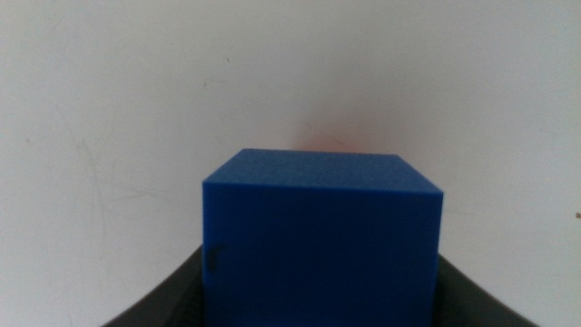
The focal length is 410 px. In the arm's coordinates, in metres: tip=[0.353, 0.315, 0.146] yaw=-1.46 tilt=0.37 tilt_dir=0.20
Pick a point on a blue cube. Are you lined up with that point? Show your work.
Blue cube: pixel (320, 238)
Going straight down, the gripper lands at: (309, 276)
Error right in the image ≈ 0.003 m
Error up in the image ≈ 0.014 m
Image right, in the arm's axes = (cos(yaw), sin(yaw)) = (cos(-1.46), sin(-1.46)) = (0.111, -0.994)
Image up, in the arm's axes = (-sin(yaw), cos(yaw)) = (0.994, 0.111)
Move = error right × image right + error up × image up = 0.003 × (0.111, -0.994) + 0.014 × (0.994, 0.111) = (0.014, -0.001) m
New position = tip + move = (0.353, 0.315) + (0.014, -0.001) = (0.367, 0.314) m
Length of the move = √(0.014² + (-0.001)²) = 0.014 m
Lined up (within 0.02 m)? 0.014 < 0.02, so yes
